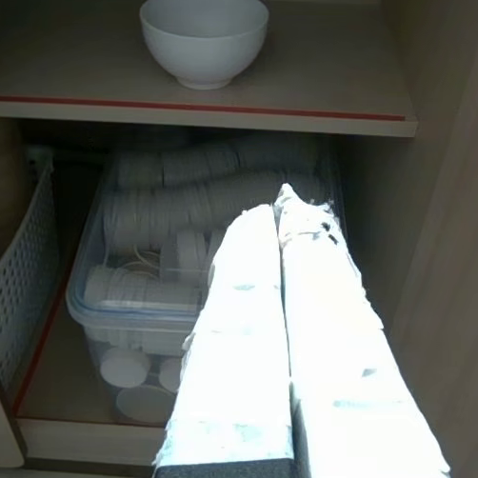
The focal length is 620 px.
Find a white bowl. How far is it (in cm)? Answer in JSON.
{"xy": [209, 16], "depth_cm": 59.8}
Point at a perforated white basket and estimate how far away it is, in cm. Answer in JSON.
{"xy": [19, 286], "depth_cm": 78.7}
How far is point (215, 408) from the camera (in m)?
0.08
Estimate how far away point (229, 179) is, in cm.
80.2
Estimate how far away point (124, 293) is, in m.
0.64
